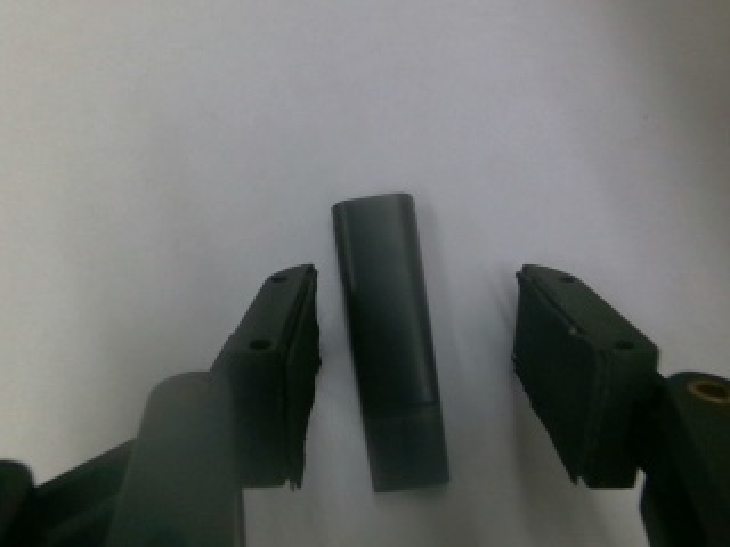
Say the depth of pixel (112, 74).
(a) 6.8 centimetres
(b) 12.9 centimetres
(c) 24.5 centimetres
b
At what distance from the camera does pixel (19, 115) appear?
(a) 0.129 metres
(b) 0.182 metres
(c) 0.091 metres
a
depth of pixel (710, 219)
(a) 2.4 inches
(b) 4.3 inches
b
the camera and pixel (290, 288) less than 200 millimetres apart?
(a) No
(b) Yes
b
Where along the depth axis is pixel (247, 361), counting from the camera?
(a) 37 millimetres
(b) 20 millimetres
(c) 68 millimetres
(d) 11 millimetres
c
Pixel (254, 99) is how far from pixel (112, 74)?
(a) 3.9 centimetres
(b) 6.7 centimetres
a
